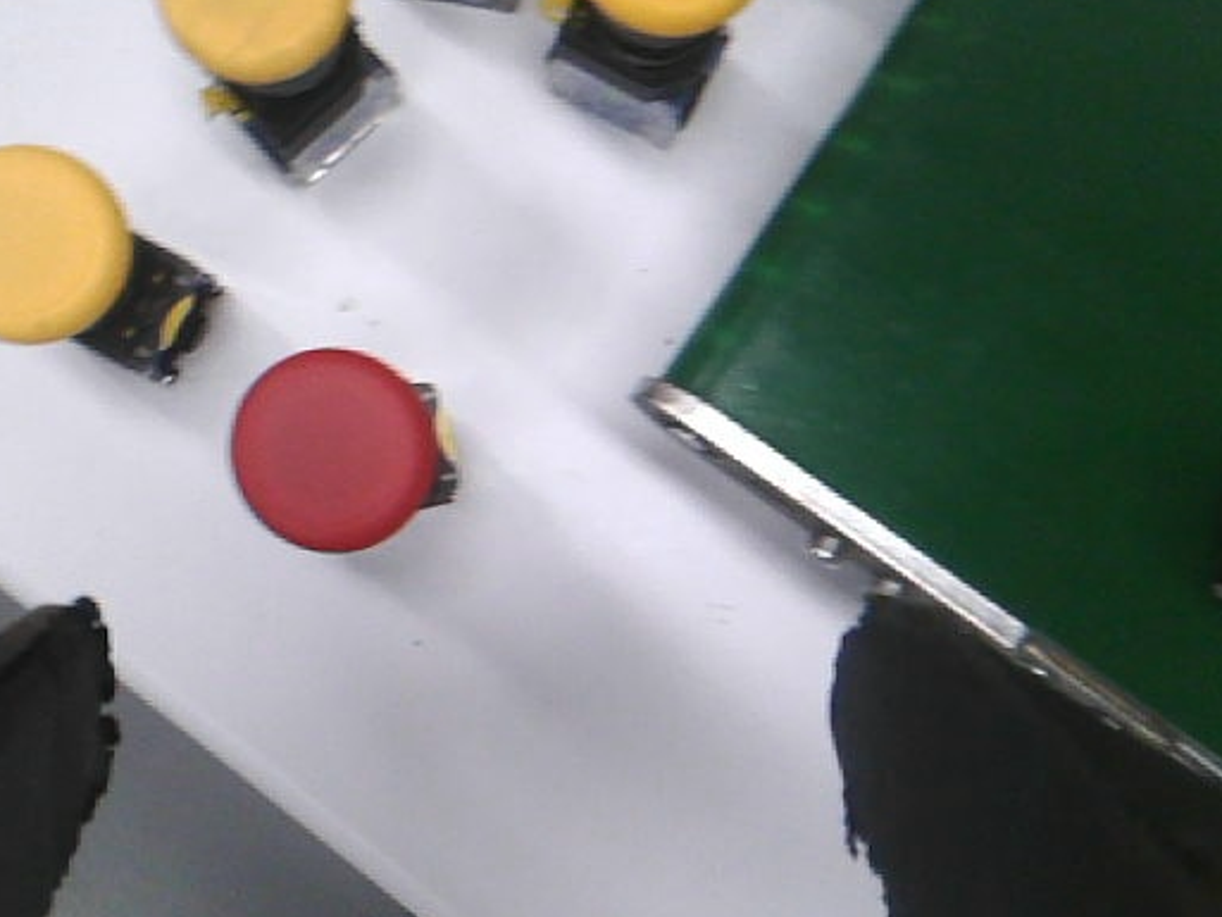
If this photo were mirrored left-to-right, would the round yellow mushroom-cap button near (29, 239) then appear to the left of the red button near (337, 451)?
no
Suppose the camera faces due south. Is the red button near (337, 451) on the east or west side of the round yellow mushroom-cap button near (29, 239)?
west
